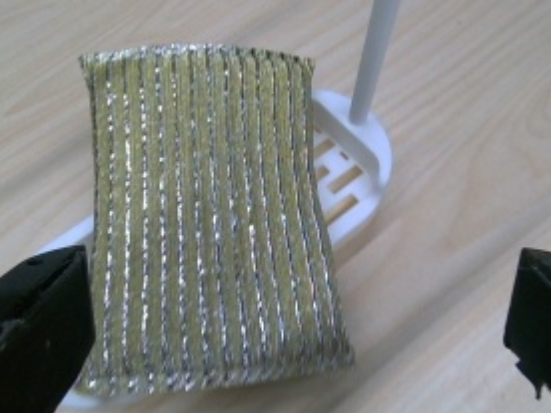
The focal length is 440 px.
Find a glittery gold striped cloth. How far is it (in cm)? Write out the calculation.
Location: (240, 334)
Opposite edges: (185, 45), (215, 385)
Apparent span = √((215 - 185)² + (385 - 45)²) = 341 px
Physical span ≈ 12.4 cm
Depth = focal length · physical span / apparent span = 440 · 12.4 / 341 = 16.0 cm
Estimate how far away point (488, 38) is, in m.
0.22
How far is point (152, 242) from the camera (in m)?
0.15
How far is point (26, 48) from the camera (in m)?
0.23
